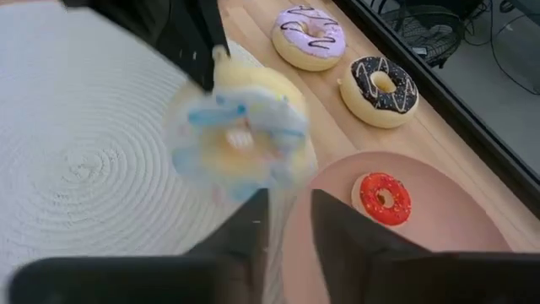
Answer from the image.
If this image were spun half a turn, would the gripper appear right of the purple donut at 321,42? Format: JSON
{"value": "yes"}

If you slide a sheet of paper down over the printed photo from its top edge, which of the red donut at 380,191 or the purple donut at 321,42 gets hidden first? Format: JSON
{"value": "the purple donut"}

Which half of the picture (right or left) would you mask so that the chocolate donut at 398,100 disappears? Format: JSON
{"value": "right"}

